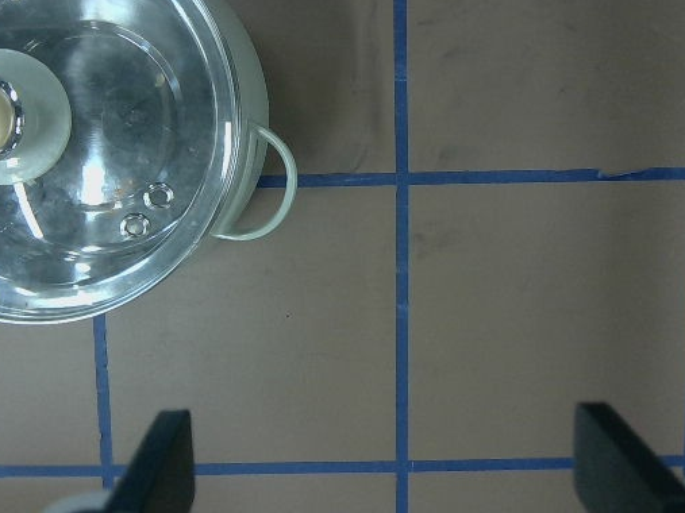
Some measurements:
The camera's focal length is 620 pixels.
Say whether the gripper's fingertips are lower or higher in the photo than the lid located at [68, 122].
lower
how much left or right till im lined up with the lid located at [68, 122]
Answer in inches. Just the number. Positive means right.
-6.0
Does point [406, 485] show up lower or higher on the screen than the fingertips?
lower
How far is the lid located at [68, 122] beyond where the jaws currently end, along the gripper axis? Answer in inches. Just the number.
7.0
